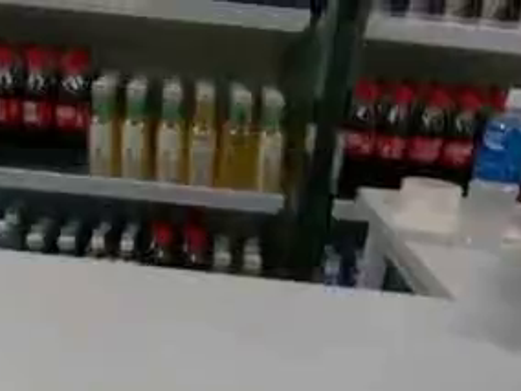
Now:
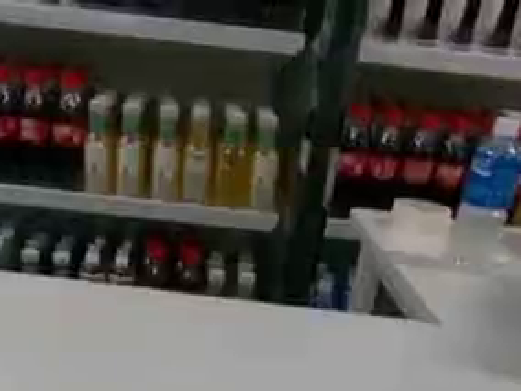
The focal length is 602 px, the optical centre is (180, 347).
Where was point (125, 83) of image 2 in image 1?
[129, 64]
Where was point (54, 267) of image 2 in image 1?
[59, 251]
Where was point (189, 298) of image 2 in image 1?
[192, 276]
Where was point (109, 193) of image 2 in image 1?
[113, 176]
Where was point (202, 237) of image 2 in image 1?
[208, 221]
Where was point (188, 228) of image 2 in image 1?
[193, 211]
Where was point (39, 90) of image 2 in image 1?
[41, 73]
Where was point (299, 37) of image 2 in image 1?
[306, 14]
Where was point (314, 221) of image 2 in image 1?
[321, 203]
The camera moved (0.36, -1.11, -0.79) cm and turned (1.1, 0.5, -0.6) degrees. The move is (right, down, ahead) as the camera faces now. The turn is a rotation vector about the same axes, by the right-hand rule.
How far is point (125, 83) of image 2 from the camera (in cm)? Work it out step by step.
Same point in image 1: (129, 64)
Lens distortion: small
Corrected for the turn = (129, 64) rotated by (-1.1, -0.5, 0.6) degrees = (127, 77)
Shift in y = 77 - 83 = -6 px, too small to triangulate
Depth ≈ 154.0 cm
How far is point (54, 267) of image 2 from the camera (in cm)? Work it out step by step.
Same point in image 1: (59, 251)
Lens distortion: small
Corrected for the turn = (59, 251) rotated by (-1.1, -0.5, 0.6) degrees = (55, 261)
Shift in y = 261 - 267 = -6 px, too small to triangulate
Depth ≈ 140.0 cm
